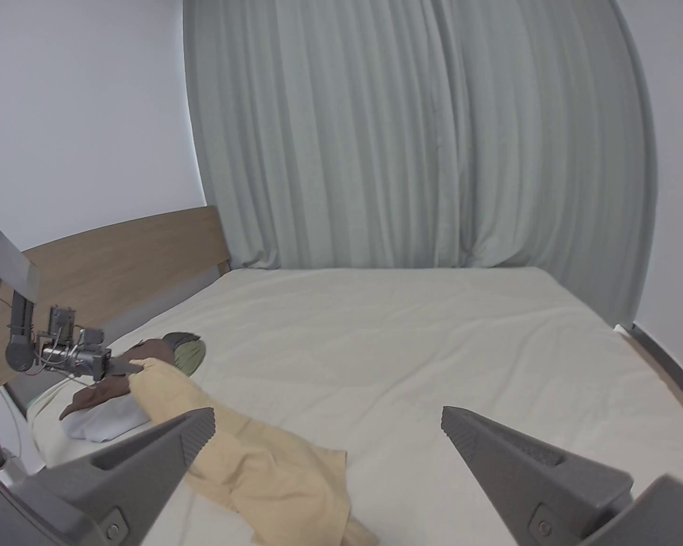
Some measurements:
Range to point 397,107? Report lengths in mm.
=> Approximately 1121 mm.
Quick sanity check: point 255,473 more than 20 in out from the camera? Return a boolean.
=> false
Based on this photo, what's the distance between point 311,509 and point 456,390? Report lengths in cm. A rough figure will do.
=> Just about 39 cm.
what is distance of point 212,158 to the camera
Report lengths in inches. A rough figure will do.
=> Around 54 in.
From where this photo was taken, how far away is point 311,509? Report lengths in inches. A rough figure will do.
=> I'd say 10 in.
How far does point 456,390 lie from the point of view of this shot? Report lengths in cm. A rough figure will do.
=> Close to 48 cm.
